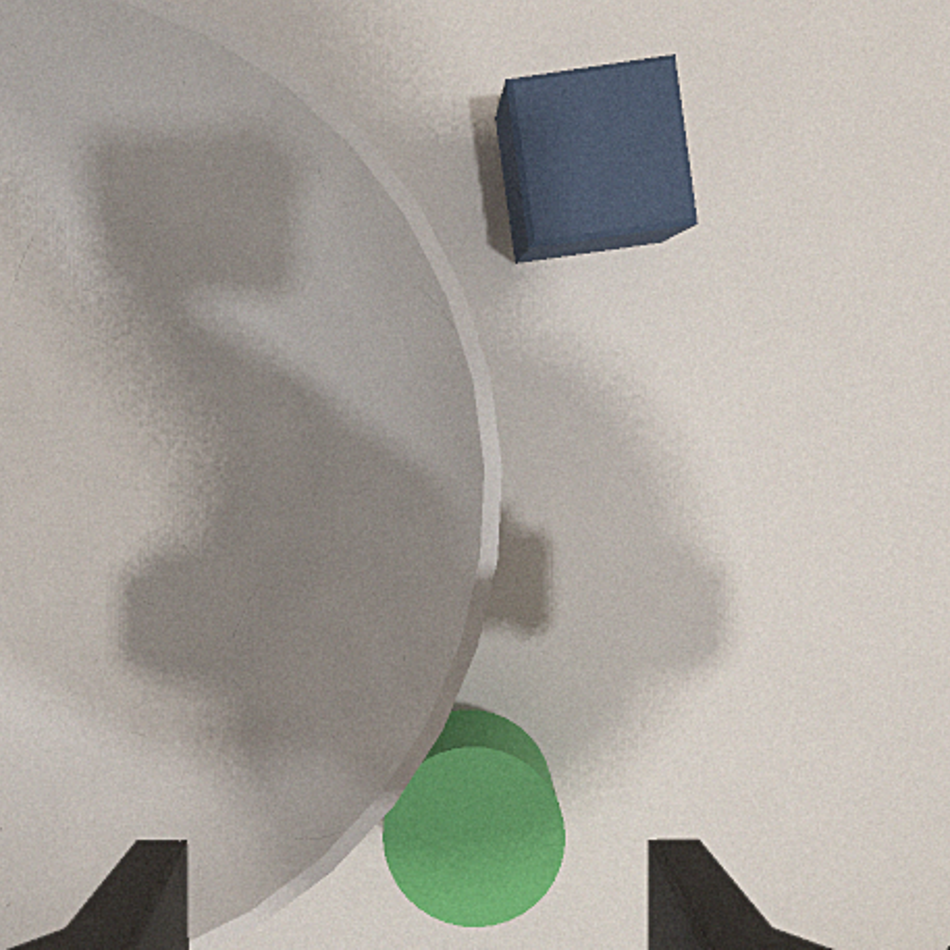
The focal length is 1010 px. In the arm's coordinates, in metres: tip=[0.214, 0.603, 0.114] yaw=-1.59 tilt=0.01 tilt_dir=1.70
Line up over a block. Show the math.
Block: pixel (595, 159)
Spot straight below the gripper: (421, 708)
Offset right in the image ≈ 0.032 m
Offset up in the image ≈ 0.097 m
Image right, in the arm's axes = (cos(yaw), sin(yaw)) = (cos(-1.59), sin(-1.59)) = (-0.019, -1.000)
Image up, in the arm's axes = (-sin(yaw), cos(yaw)) = (1.000, -0.019)
Move = offset right × image right + offset up × image up = 0.032 × (-0.019, -1.000) + 0.097 × (1.000, -0.019) = (0.096, -0.034) m
Goal = tip + move = (0.214, 0.603) + (0.096, -0.034) = (0.310, 0.569) m
Distance to move = √(0.096² + (-0.034)²) = 0.102 m
Already lined up (within 0.02 m)? 0.102 ≥ 0.02, so no
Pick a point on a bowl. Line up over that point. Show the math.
Bowl: pixel (42, 466)
Spot straight below the gripper: (421, 708)
Offset right in the image ≈ -0.081 m
Offset up in the image ≈ 0.038 m
Image right, in the arm's axes = (cos(yaw), sin(yaw)) = (cos(-1.59), sin(-1.59)) = (-0.019, -1.000)
Image up, in the arm's axes = (-sin(yaw), cos(yaw)) = (1.000, -0.019)
Move = offset right × image right + offset up × image up = -0.081 × (-0.019, -1.000) + 0.038 × (1.000, -0.019) = (0.040, 0.080) m
Goal = tip + move = (0.214, 0.603) + (0.040, 0.080) = (0.254, 0.683) m
Distance to move = √(0.040² + 0.080²) = 0.089 m
Already lined up (within 0.02 m)? 0.089 ≥ 0.02, so no
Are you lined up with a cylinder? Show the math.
Cylinder: pixel (477, 824)
Spot straight below the gripper: (421, 708)
Offset right in the image ≈ 0.011 m
Offset up in the image ≈ -0.030 m
Image right, in the arm's axes = (cos(yaw), sin(yaw)) = (cos(-1.59), sin(-1.59)) = (-0.019, -1.000)
Image up, in the arm's axes = (-sin(yaw), cos(yaw)) = (1.000, -0.019)
Move = offset right × image right + offset up × image up = 0.011 × (-0.019, -1.000) + (-0.030) × (1.000, -0.019) = (-0.030, -0.010) m
Goal = tip + move = (0.214, 0.603) + (-0.030, -0.010) = (0.184, 0.593) m
Distance to move = √((-0.030)² + (-0.010)²) = 0.032 m
Lined up (within 0.02 m)? 0.032 ≥ 0.02, so no
